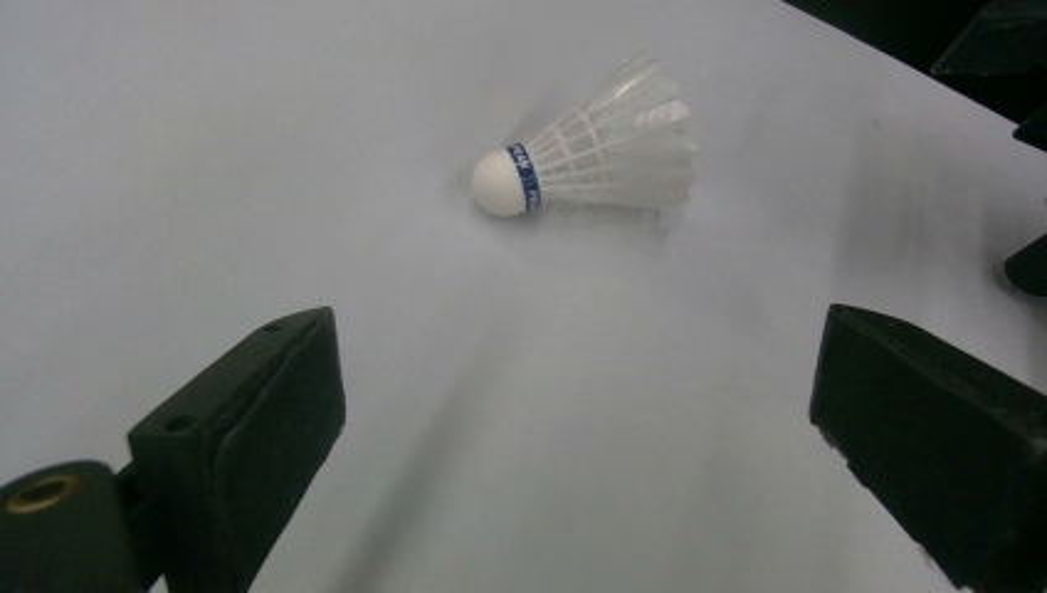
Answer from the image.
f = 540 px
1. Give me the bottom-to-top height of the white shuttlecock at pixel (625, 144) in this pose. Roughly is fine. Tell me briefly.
The white shuttlecock at pixel (625, 144) stands 2 inches high.
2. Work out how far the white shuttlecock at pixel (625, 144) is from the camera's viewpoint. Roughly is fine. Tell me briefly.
Measured from the camera, the white shuttlecock at pixel (625, 144) is 8 inches away.
